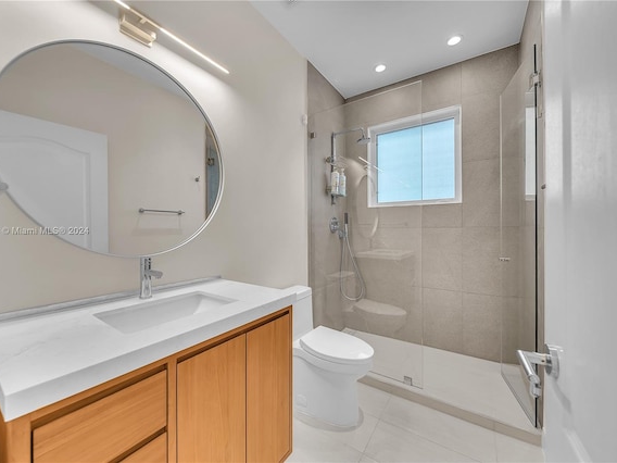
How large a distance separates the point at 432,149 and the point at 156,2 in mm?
2278

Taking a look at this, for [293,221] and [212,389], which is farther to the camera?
[293,221]

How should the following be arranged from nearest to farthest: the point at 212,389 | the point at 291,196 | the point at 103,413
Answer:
the point at 103,413 → the point at 212,389 → the point at 291,196

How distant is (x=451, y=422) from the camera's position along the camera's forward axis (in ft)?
5.58

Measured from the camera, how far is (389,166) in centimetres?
213

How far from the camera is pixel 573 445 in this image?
48 centimetres

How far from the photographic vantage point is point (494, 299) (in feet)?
7.59

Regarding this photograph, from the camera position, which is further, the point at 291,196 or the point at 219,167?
the point at 291,196

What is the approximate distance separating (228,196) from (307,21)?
138cm

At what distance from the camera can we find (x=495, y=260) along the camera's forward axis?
2.30 meters

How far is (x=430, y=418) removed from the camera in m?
1.73

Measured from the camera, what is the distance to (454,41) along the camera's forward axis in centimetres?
213

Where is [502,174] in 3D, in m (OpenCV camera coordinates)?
(1.51, -0.45, 2.17)

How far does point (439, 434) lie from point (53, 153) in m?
2.34

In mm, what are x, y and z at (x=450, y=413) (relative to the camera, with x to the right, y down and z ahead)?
(903, 1167, 1757)

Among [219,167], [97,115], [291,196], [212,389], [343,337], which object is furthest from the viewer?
[291,196]

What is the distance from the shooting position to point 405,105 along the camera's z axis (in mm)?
2083

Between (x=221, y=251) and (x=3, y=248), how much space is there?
86 cm

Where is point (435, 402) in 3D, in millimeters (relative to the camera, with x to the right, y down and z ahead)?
(833, 1134, 1813)

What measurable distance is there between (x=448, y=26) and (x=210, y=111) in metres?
1.81

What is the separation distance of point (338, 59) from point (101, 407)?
8.61 feet

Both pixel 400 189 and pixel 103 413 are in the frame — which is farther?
pixel 400 189

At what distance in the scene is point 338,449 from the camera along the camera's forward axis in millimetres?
1485
